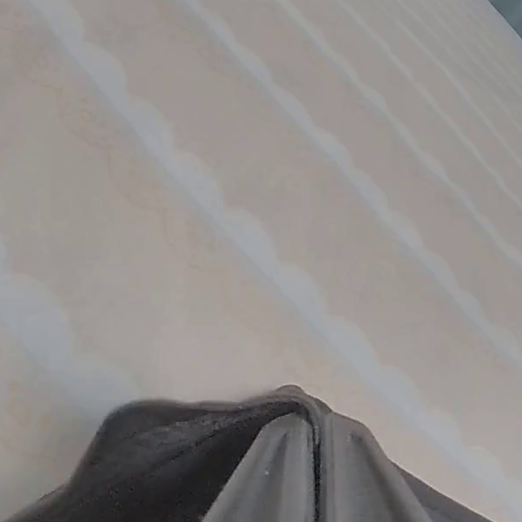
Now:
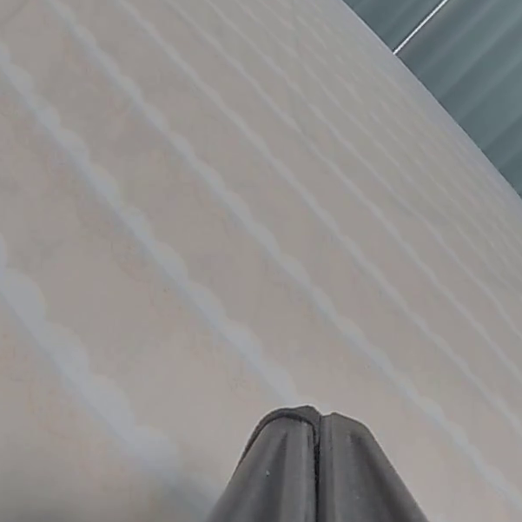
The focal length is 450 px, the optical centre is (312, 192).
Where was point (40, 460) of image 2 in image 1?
[118, 227]
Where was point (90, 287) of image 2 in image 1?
[173, 70]
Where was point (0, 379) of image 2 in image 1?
[75, 139]
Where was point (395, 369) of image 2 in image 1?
[477, 211]
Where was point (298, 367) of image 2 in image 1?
[386, 184]
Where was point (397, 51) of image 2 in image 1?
out of view
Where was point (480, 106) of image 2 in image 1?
out of view
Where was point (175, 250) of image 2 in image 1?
[256, 56]
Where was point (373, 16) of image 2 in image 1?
out of view
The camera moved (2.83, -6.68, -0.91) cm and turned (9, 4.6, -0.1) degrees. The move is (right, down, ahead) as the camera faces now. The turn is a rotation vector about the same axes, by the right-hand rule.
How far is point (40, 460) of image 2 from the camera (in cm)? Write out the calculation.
Match in image 1: (118, 227)
Lens distortion: too large to triangulate
Depth by eye ≈ 13.4 cm
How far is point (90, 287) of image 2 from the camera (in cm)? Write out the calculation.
Match in image 1: (173, 70)
Lens distortion: too large to triangulate
Depth by eye ≈ 19.3 cm
